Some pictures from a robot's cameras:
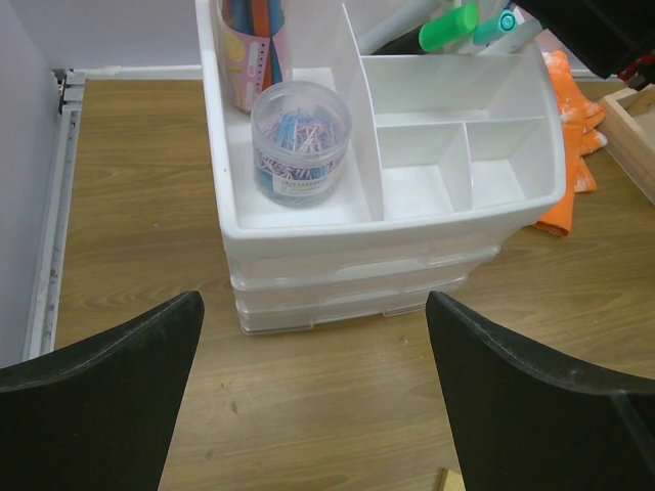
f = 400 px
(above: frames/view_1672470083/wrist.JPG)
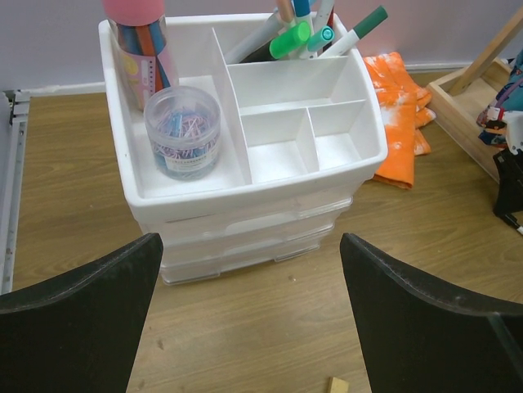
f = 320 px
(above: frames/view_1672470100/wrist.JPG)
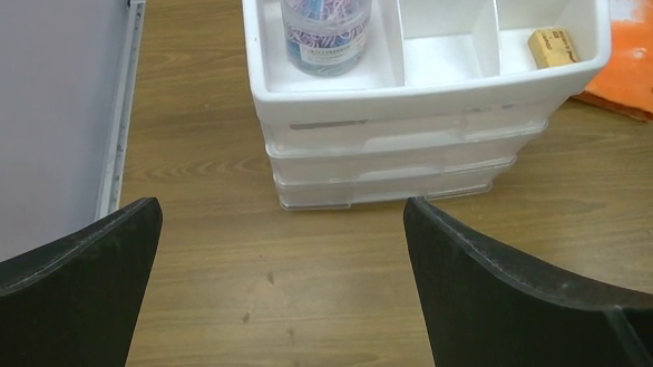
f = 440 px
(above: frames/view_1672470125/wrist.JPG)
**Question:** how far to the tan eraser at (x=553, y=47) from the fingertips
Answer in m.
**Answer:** I'd put it at 0.250 m.

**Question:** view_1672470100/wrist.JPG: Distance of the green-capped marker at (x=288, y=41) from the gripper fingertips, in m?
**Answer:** Looks like 0.204 m.

